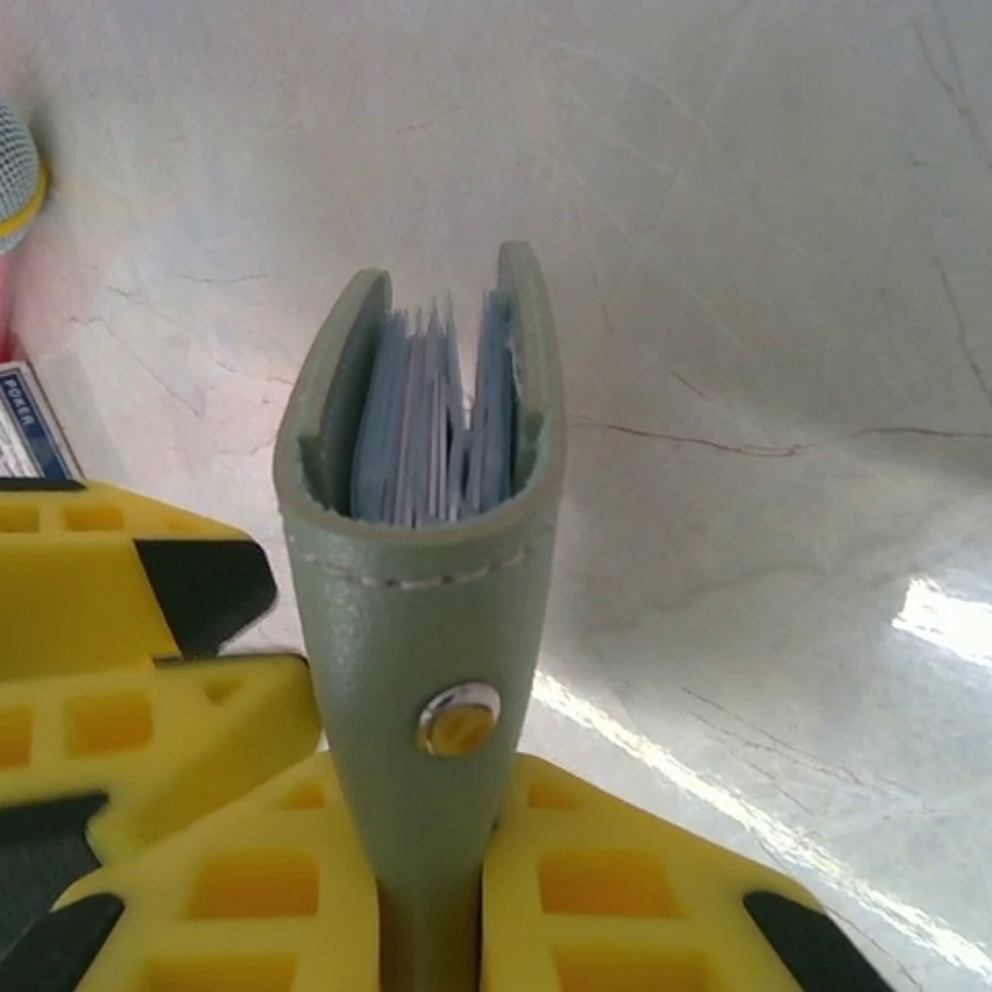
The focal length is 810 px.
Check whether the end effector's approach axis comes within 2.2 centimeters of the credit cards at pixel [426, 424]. No
